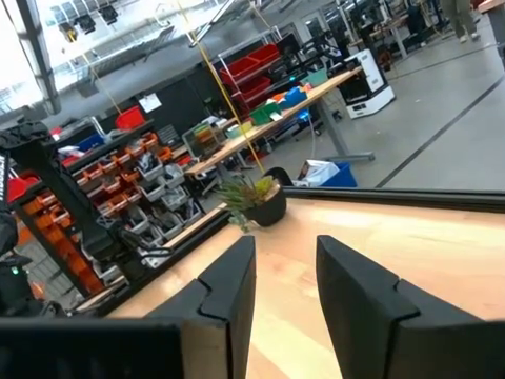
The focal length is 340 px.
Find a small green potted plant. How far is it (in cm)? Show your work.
Location: (255, 200)
Edge pixels: (230, 210), (281, 189)
Size in pixels = sqrt((281 - 230)^2 + (210 - 189)^2) = 55 px
Real size ≈ 11.1 cm
Depth = focal length * real size / size in pixels = 340 * 11.1 / 55 = 68.6 cm
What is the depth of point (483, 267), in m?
0.340
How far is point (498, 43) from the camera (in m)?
2.254
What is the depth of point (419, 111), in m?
3.488
